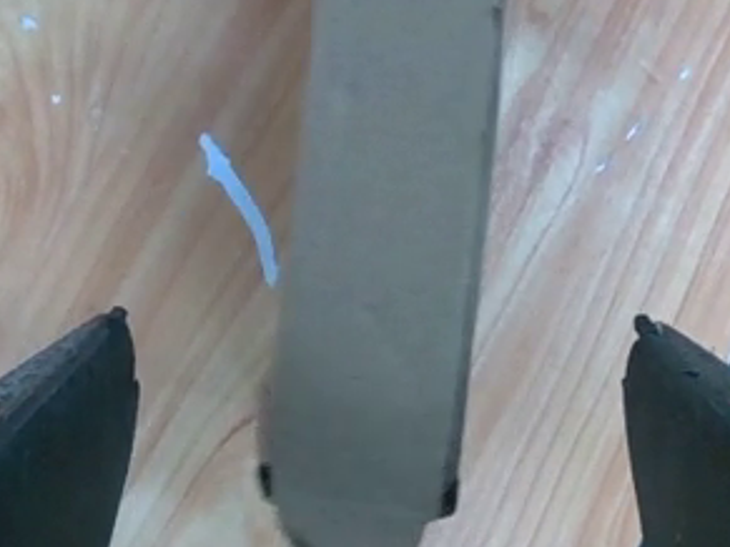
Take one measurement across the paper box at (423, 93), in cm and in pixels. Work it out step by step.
Real size ≈ 2.5 cm
Endpoints: (308, 80), (498, 103)
Apparent size = √((498 − 308)² + (103 − 80)²) = 191 px
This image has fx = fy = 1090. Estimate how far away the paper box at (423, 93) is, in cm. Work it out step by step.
Distance from the camera = focal length × real size ÷ apparent size = 1090 × 2.5 ÷ 191 = 14.3 cm
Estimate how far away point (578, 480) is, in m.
0.23
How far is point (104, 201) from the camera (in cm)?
22.0
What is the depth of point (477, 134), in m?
0.14
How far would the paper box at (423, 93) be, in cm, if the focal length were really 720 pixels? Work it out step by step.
Distance from the camera = focal length × real size ÷ apparent size = 720 × 2.5 ÷ 191 = 9.4 cm
